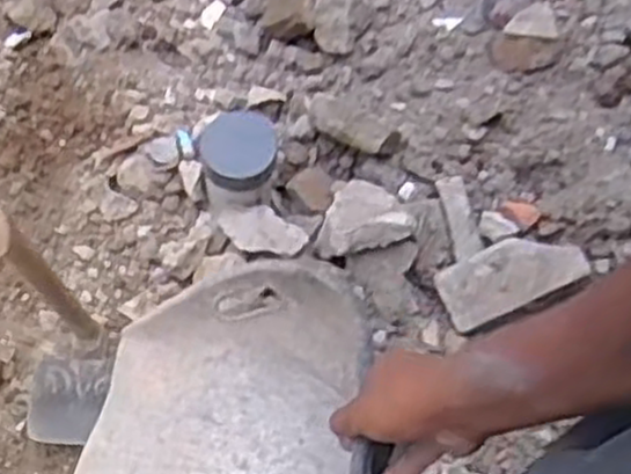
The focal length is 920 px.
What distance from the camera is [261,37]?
1.76 metres

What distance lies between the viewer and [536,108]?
1.63 meters

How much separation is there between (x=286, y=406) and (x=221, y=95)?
0.92 metres

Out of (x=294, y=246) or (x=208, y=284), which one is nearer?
(x=208, y=284)

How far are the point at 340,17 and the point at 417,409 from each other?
3.900ft

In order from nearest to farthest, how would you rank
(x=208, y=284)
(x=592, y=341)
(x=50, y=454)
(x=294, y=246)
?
(x=592, y=341) < (x=208, y=284) < (x=50, y=454) < (x=294, y=246)

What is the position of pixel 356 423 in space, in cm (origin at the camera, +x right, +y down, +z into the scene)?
(2.7, 13.0, 64.4)

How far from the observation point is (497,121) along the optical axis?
1.61m

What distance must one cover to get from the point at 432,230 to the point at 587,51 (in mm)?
414

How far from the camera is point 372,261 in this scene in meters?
1.51

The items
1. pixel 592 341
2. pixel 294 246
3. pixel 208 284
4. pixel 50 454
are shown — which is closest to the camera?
pixel 592 341

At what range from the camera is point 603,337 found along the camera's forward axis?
50.7 centimetres

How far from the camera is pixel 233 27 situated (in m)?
1.78

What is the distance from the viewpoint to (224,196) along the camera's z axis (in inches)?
59.97

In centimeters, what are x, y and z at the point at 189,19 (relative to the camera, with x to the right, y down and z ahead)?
(-24.3, -41.3, 176.4)

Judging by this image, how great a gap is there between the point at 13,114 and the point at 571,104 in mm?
956

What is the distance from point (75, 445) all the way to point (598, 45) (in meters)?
1.09

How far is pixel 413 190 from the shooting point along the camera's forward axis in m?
1.59

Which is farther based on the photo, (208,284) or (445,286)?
(445,286)

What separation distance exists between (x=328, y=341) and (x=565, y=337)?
0.37 meters

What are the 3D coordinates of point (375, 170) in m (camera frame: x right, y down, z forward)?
(0.096, -0.109, 1.591)

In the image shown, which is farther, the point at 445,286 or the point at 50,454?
the point at 445,286

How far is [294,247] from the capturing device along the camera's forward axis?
1.49 m
